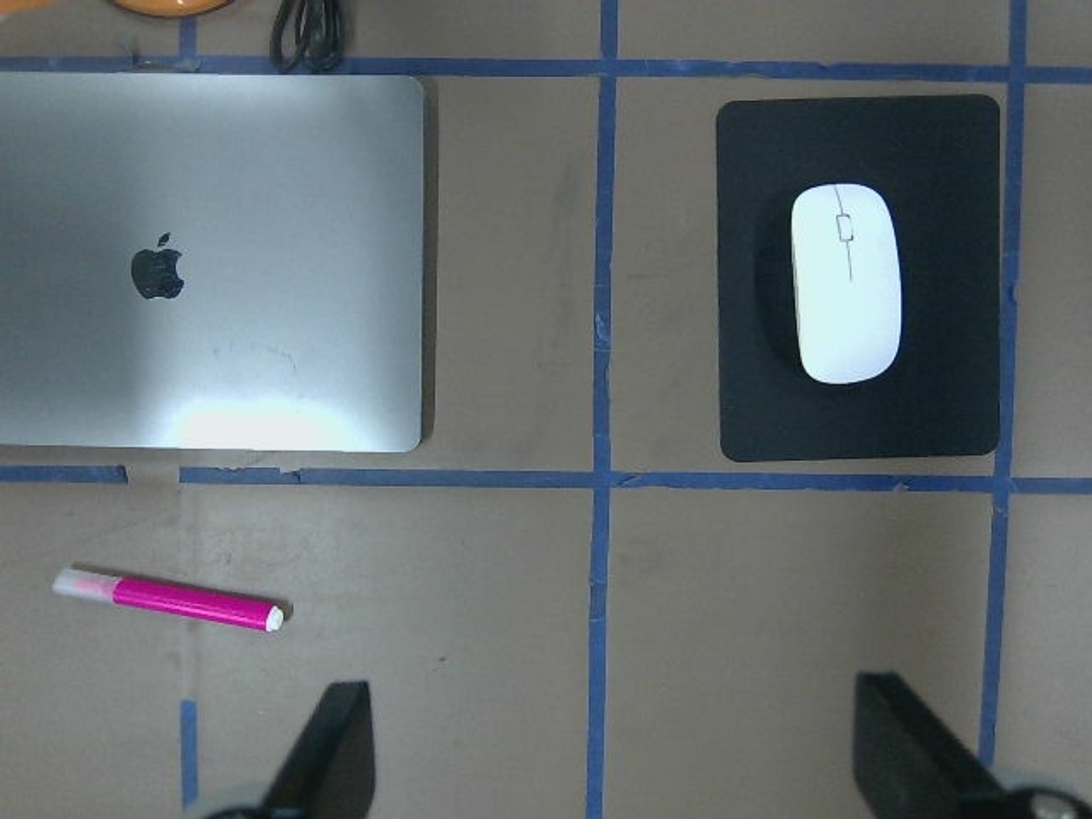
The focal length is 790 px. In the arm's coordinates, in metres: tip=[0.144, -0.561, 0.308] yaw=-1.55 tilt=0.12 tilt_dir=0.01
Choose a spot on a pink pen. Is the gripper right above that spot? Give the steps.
Pink pen: pixel (260, 615)
Spot straight below the gripper: (572, 510)
Offset right in the picture ≈ -0.186 m
Offset up in the picture ≈ -0.057 m
Picture right, in the arm's axes = (cos(yaw), sin(yaw)) = (cos(-1.55), sin(-1.55)) = (0.021, -1.000)
Picture up, in the arm's axes = (-sin(yaw), cos(yaw)) = (1.000, 0.021)
Move = offset right * picture right + offset up * picture up = -0.186 * (0.021, -1.000) + (-0.057) * (1.000, 0.021) = (-0.061, 0.185) m
New position = tip + move = (0.144, -0.561) + (-0.061, 0.185) = (0.083, -0.376) m
Distance to move = sqrt((-0.061)^2 + 0.185^2) = 0.195 m
Lined up (within 0.02 m)? 0.195 >= 0.02, so no
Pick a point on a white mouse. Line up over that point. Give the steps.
White mouse: pixel (847, 285)
Spot straight below the gripper: (572, 510)
Offset right in the picture ≈ 0.155 m
Offset up in the picture ≈ 0.125 m
Picture right, in the arm's axes = (cos(yaw), sin(yaw)) = (cos(-1.55), sin(-1.55)) = (0.021, -1.000)
Picture up, in the arm's axes = (-sin(yaw), cos(yaw)) = (1.000, 0.021)
Move = offset right * picture right + offset up * picture up = 0.155 * (0.021, -1.000) + 0.125 * (1.000, 0.021) = (0.128, -0.152) m
New position = tip + move = (0.144, -0.561) + (0.128, -0.152) = (0.272, -0.713) m
Distance to move = sqrt(0.128^2 + (-0.152)^2) = 0.199 m
Already lined up (within 0.02 m)? 0.199 >= 0.02, so no
